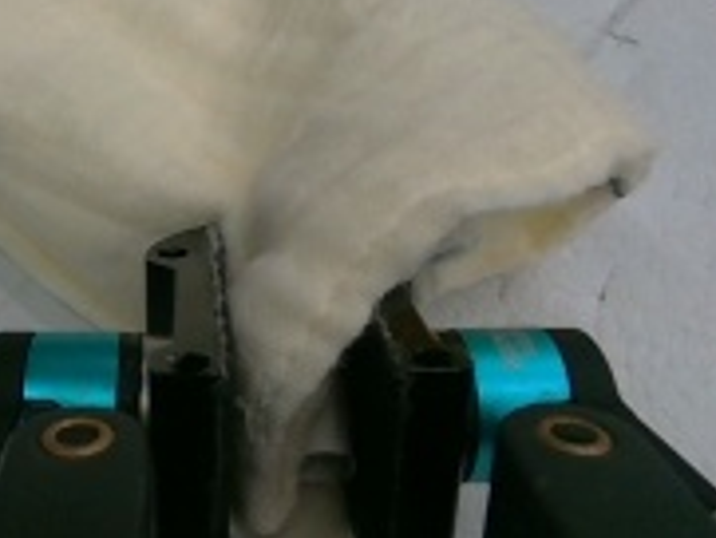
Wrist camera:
The camera is separated from the spot at pixel 433,361 by 3 inches.
distance from the spot at pixel 583,413 to the spot at pixel 615,45 is roughly 4 inches
Measured from the camera, the farther of the spot at pixel 520,524 and the spot at pixel 646,92 is the spot at pixel 646,92.
Weighing the spot at pixel 615,45 against the spot at pixel 583,413 for camera distance, the nearer is the spot at pixel 583,413.
The spot at pixel 377,385 and the spot at pixel 646,92 sit about 4 inches from each other.
Seen from the camera, the spot at pixel 377,385 lies at a depth of 3 inches.
